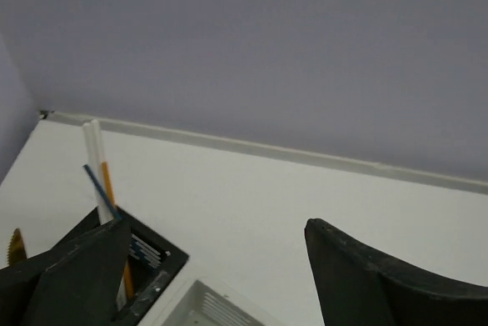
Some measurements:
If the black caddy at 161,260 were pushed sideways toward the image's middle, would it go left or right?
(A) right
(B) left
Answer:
A
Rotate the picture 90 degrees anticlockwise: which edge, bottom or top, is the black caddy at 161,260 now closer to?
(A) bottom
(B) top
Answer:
A
